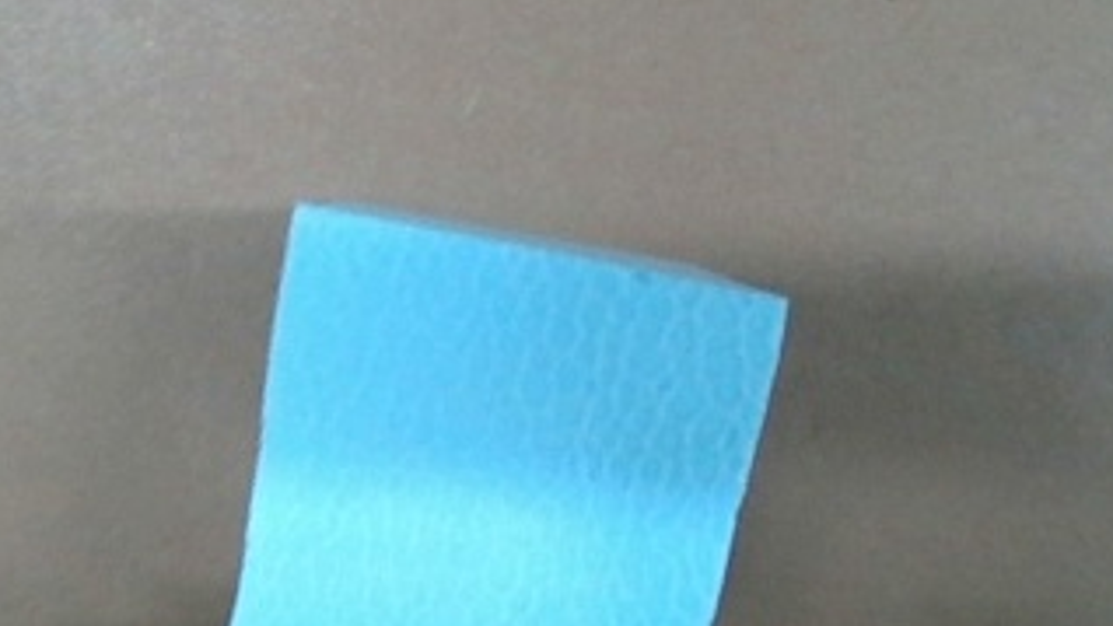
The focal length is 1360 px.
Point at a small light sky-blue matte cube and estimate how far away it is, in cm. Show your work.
Location: (509, 421)
Endpoints: (265, 446), (734, 531)
Span in the image = sqrt((734 - 265)^2 + (531 - 446)^2) = 477 px
Real span ≈ 5.1 cm
Depth = focal length * real span / span in the image = 1360 * 5.1 / 477 = 14.5 cm
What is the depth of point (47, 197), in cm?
21.7
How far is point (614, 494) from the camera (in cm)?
14.6
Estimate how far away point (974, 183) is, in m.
0.218
